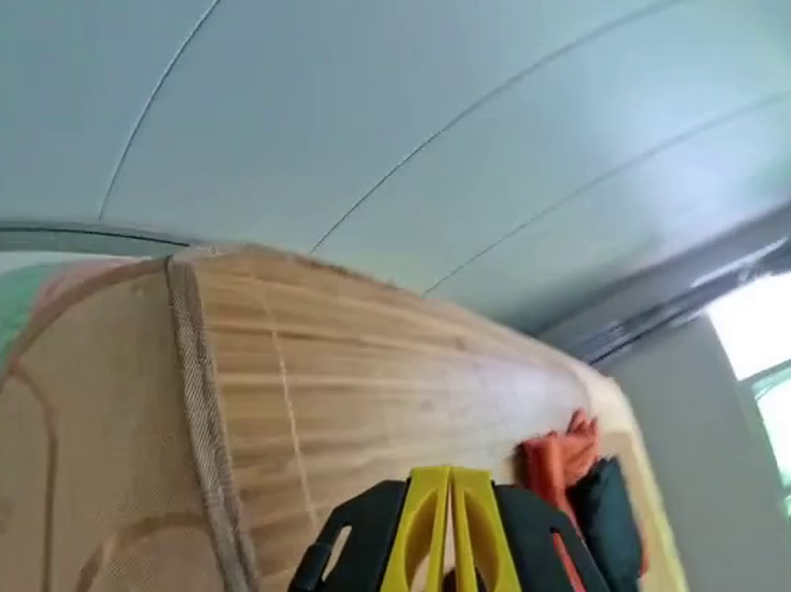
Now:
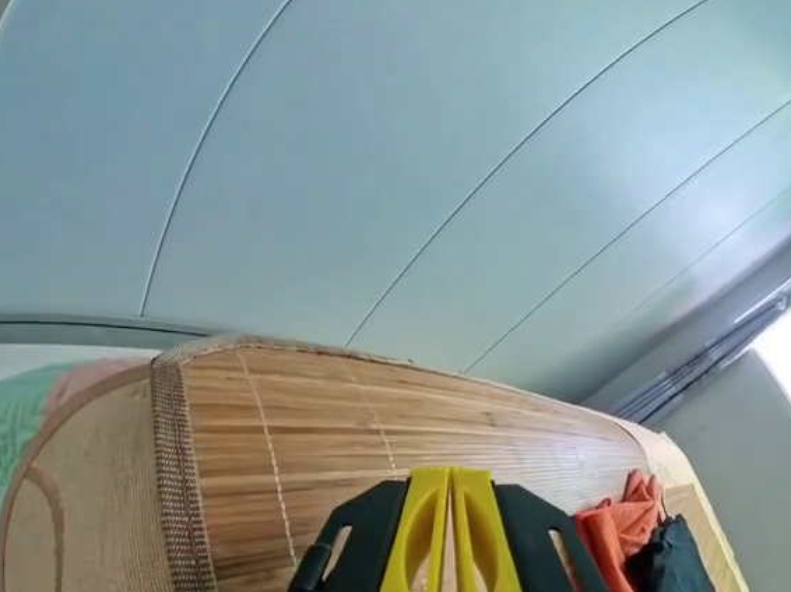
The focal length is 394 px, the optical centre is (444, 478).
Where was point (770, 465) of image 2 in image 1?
[706, 425]
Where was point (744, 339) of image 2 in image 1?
[699, 303]
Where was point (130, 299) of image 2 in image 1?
[88, 204]
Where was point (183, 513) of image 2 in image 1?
[203, 406]
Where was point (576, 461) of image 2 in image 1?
[530, 392]
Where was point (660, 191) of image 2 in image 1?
[643, 149]
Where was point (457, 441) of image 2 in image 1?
[432, 361]
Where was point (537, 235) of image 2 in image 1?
[513, 170]
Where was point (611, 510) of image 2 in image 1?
[557, 441]
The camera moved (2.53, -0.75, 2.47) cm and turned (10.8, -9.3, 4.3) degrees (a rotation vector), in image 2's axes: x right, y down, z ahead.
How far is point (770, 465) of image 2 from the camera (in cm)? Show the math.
Same point in image 1: (706, 425)
Lens distortion: too large to triangulate
Depth ≈ 165.5 cm
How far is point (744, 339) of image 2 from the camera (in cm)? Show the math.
Same point in image 1: (699, 303)
Lens distortion: too large to triangulate
Depth ≈ 163.3 cm
